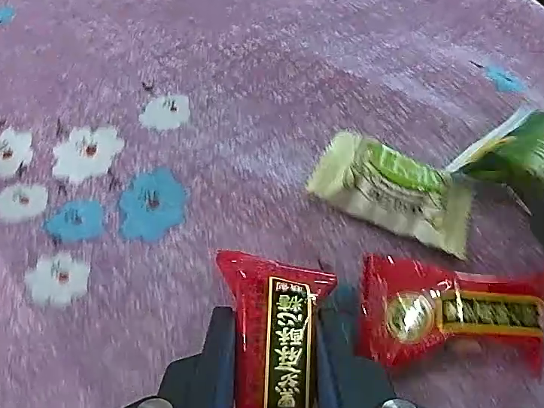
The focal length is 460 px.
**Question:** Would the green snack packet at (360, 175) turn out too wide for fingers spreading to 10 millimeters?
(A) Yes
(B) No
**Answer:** (A) Yes

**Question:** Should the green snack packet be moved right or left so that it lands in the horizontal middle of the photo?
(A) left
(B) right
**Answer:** (A) left

